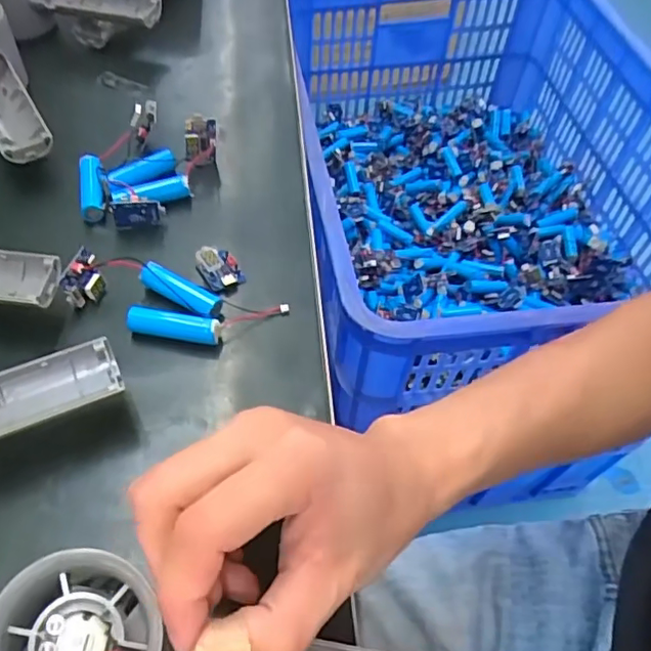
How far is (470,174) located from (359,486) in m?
0.685

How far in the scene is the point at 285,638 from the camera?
174 millimetres

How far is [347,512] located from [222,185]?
27.7 cm

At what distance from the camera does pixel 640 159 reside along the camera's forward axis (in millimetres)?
712

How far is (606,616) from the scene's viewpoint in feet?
1.140

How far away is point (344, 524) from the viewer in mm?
198

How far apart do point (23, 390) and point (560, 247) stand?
0.637 metres

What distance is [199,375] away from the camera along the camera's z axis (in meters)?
0.307

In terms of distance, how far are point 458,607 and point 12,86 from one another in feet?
1.532

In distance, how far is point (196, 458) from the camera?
0.611ft

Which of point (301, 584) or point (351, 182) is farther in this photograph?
point (351, 182)

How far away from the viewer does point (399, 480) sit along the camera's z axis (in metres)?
0.223

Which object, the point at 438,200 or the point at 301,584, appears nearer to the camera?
the point at 301,584

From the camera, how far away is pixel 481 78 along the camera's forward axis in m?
0.938

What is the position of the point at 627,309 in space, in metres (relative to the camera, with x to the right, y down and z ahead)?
(0.176, -0.008, 0.364)

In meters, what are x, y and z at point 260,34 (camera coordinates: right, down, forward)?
(-0.058, -0.249, 0.513)

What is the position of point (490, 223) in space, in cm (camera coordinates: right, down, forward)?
(20.0, -12.3, 75.2)

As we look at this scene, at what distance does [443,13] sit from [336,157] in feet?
0.761

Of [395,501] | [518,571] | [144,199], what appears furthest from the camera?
[518,571]

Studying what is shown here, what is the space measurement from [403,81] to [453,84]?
0.263 ft

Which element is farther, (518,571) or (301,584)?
(518,571)

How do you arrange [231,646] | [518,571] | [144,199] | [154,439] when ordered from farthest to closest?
[518,571] > [144,199] > [154,439] > [231,646]

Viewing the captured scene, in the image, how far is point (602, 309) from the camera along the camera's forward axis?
48.4cm
